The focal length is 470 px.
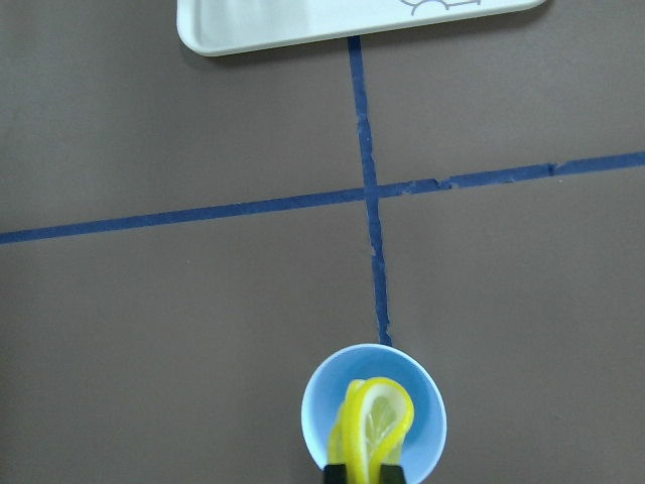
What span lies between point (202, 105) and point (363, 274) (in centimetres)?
19.6

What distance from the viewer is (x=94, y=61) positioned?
1.375 ft

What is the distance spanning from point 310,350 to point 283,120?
18.0 cm

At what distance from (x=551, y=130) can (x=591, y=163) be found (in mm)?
35

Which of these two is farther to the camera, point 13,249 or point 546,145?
point 13,249

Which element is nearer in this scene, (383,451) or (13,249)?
(383,451)

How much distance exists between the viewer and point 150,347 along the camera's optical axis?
14.42 inches

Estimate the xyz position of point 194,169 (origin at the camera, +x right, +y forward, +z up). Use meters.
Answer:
(-0.106, 0.382, 0.058)

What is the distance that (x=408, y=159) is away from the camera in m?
0.347

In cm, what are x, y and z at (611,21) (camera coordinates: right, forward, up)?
(20.7, 33.3, 15.7)

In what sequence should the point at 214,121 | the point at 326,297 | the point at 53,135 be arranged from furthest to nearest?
the point at 53,135 → the point at 214,121 → the point at 326,297

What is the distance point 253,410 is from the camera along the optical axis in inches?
13.47

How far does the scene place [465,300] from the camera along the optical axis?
32.4cm

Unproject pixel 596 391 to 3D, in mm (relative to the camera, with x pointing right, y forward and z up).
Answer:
(175, 299, -97)

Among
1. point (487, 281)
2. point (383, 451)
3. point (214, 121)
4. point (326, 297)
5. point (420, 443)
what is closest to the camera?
point (383, 451)

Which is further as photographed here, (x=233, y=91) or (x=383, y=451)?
(x=233, y=91)

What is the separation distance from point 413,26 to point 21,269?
1.258ft

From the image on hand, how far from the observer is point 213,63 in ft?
1.292

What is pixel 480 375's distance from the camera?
0.315 meters

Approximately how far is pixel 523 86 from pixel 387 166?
113 mm

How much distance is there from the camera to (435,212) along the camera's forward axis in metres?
0.337

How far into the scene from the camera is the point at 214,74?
39.2 centimetres

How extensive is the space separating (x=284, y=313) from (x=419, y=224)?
11.9cm
